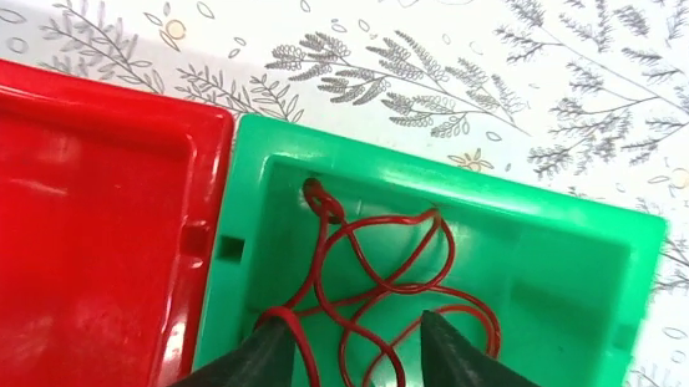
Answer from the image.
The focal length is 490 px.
Would the tool's pointing direction hit within 30 mm of the green tray at (562, 265)? Write 1 for yes and 0 for no.
0

Determine the left-right offset of the red tray at (94, 181) from the fingertips.
107 mm to the left

How much reach is still needed along the approach axis to get level with the red tray at (94, 181)?
approx. 70 mm

